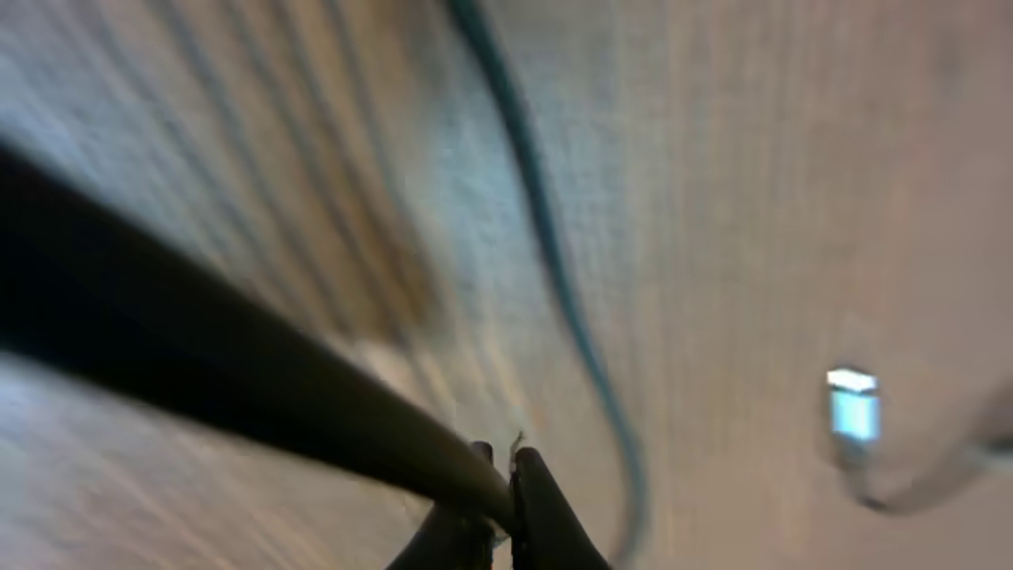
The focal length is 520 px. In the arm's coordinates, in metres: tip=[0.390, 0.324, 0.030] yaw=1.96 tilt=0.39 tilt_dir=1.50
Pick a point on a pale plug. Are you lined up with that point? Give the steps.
Pale plug: at (852, 404)
Going straight down, the gripper lands at: (448, 336)
Error right in the image ≈ 0.178 m
Error up in the image ≈ -0.090 m
Image right, in the arm's axes = (cos(yaw), sin(yaw)) = (cos(1.96), sin(1.96)) = (-0.379, 0.925)
Image up, in the arm's axes = (-sin(yaw), cos(yaw)) = (-0.925, -0.379)
Move = error right × image right + error up × image up = 0.178 × (-0.379, 0.925) + (-0.090) × (-0.925, -0.379) = (0.016, 0.199) m
New position = tip + move = (0.390, 0.324) + (0.016, 0.199) = (0.406, 0.523) m
Length of the move = √(0.016² + 0.199²) = 0.200 m
Lined up (within 0.02 m)? 0.200 ≥ 0.02, so no
